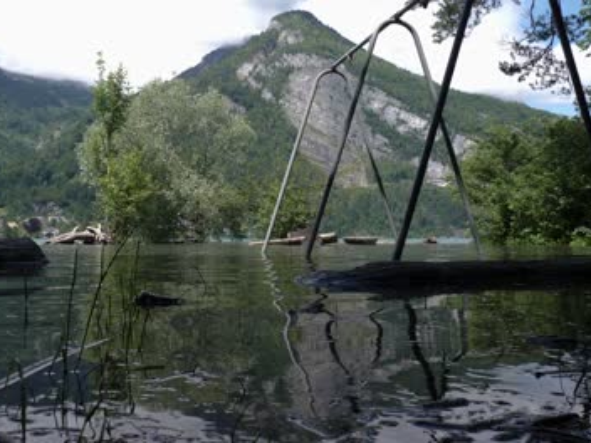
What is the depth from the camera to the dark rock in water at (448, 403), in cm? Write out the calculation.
Opposite edges: (422, 406), (469, 401)
Actual size across the line of sight ≈ 21.9 cm
Size in pixels = √((469 − 422)² + (406 − 401)²) = 47 px
Focal length ≈ 650 px
Depth = focal length × actual size / size in pixels = 650 × 21.9 / 47 = 302.9 cm
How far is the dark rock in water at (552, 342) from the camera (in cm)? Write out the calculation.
Opposite edges: (526, 339), (578, 345)
Actual size across the line of sight ≈ 38.8 cm
Size in pixels = √((578 − 526)² + (345 − 339)²) = 52 px
Depth = focal length × actual size / size in pixels = 650 × 38.8 / 52 = 485.0 cm
